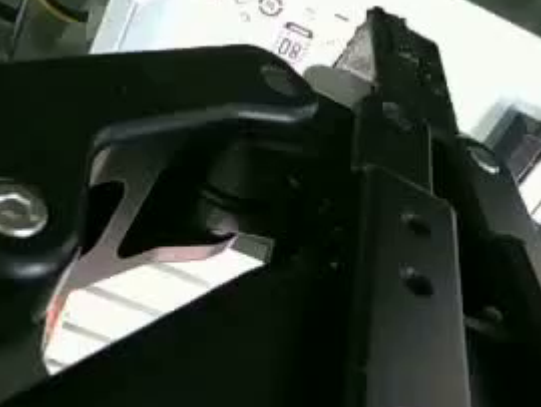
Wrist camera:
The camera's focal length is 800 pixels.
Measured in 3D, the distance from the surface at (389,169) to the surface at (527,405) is 36 millimeters.
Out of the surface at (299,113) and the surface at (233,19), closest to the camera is the surface at (299,113).
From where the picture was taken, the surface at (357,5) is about 214 millimeters away.
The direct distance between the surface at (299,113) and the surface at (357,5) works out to 108 millimeters.
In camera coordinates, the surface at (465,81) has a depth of 225 millimeters.
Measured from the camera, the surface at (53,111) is 92 millimeters away.
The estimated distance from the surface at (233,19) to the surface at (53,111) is 136 millimeters.
